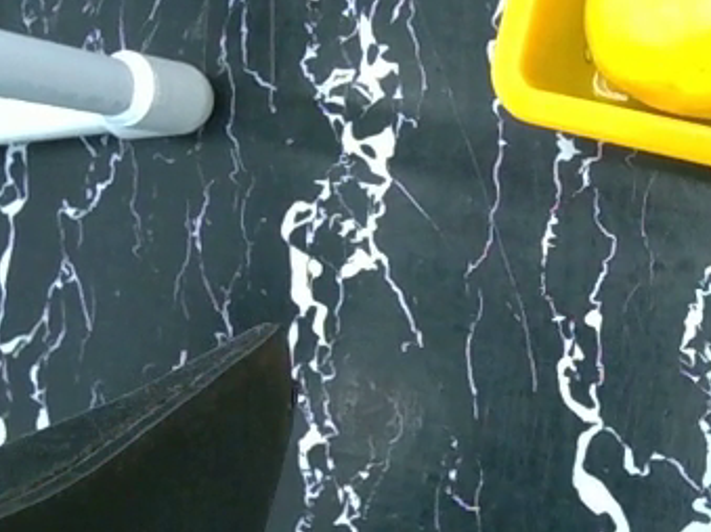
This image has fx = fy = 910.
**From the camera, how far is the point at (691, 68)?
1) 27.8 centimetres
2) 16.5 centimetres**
1)

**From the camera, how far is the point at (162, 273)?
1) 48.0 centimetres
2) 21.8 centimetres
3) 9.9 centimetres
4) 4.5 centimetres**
1)

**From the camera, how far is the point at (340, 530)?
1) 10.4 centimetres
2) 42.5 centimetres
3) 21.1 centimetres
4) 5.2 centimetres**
2)

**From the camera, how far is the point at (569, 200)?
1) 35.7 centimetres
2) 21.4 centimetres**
1)

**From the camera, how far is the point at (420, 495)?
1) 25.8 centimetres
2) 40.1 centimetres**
2)

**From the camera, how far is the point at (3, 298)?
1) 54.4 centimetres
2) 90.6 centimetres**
1)

